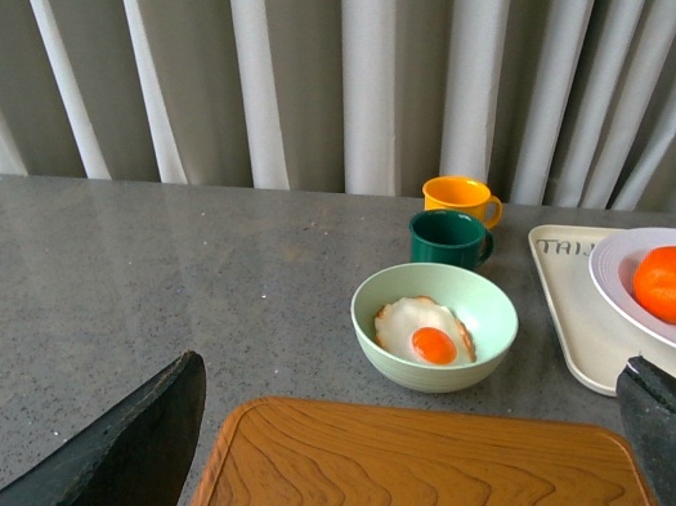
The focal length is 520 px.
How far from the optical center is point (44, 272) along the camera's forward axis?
562mm

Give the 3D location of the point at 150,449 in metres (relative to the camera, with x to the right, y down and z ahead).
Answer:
(-0.029, 0.030, 0.079)

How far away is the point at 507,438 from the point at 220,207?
0.47 metres

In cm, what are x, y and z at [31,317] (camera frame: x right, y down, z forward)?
(-28.9, 6.1, 49.4)

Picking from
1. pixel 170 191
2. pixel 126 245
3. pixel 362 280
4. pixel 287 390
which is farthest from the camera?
pixel 170 191

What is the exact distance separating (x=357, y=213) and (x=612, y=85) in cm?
33.5

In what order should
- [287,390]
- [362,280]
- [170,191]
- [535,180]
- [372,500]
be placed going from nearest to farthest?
[372,500], [287,390], [362,280], [535,180], [170,191]

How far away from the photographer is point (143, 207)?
0.69 metres

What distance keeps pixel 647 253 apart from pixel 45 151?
2.684ft

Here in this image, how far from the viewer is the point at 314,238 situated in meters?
0.61

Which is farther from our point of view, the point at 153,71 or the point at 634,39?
the point at 153,71

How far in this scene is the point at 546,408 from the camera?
38.7 cm

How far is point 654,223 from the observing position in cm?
64.5

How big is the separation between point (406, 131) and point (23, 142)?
54.7cm

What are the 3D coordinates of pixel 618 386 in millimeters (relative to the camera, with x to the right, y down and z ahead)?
(55, 26, 98)

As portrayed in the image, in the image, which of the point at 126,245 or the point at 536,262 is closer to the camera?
the point at 536,262

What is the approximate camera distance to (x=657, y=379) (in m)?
0.09

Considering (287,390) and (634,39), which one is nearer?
(287,390)

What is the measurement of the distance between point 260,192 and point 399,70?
0.832ft

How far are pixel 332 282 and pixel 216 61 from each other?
342 mm

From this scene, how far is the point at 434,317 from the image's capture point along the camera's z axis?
446 mm

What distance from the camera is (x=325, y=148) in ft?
2.38

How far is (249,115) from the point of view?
675 mm
